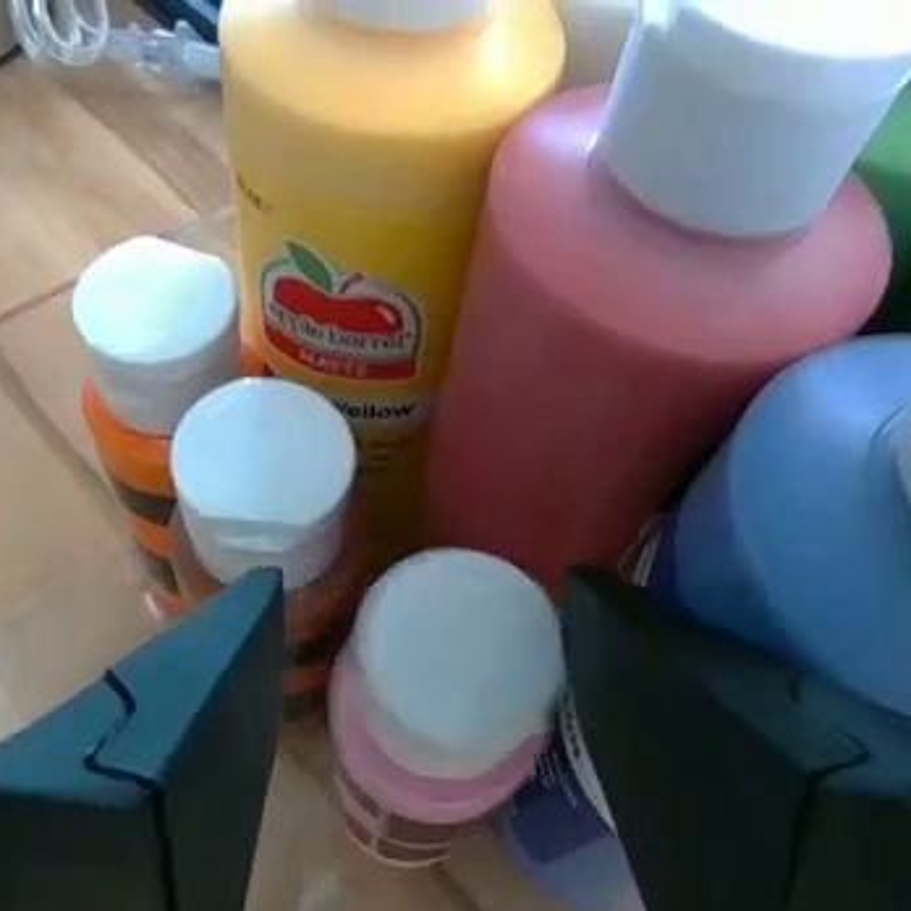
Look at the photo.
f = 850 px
How much reach is still needed along the approach axis to get level with the tall yellow bottle @ (380, 87)? No need to be exact.
0.02m
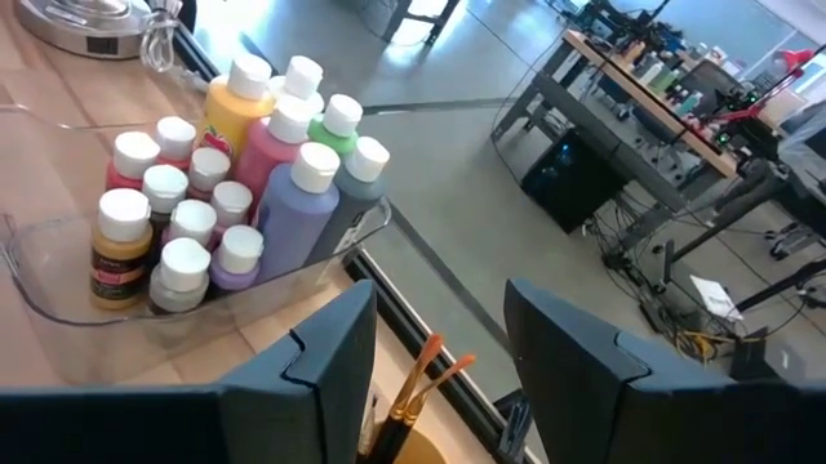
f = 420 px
How much reach is still needed along the approach axis to get level with the thin paintbrush @ (431, 348)?
a: 0.10m b: 0.05m
a: 0.10m
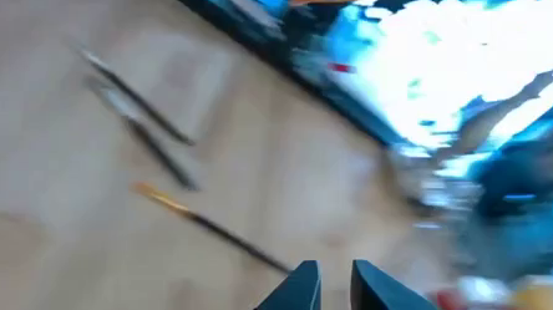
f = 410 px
How much reach is still needed along the approach axis to get level with the thin paintbrush @ (142, 188)?
a: 0.46m b: 0.22m
b: 0.22m
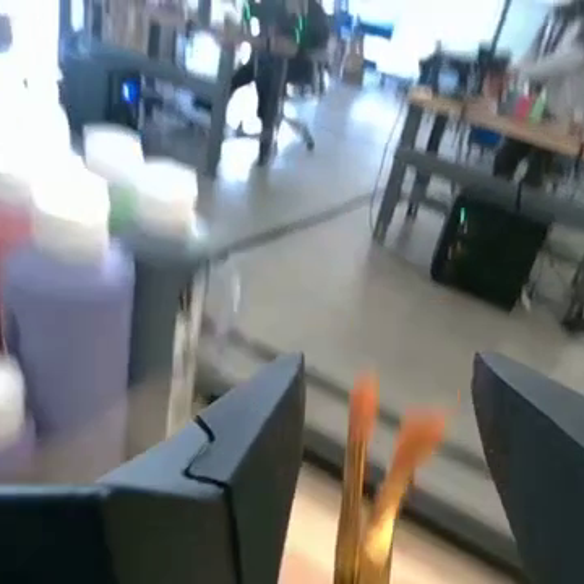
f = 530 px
How much reach is still needed along the approach axis to get level with the paintbrush @ (373, 552)?
a: 0.04m b: 0.02m
b: 0.02m
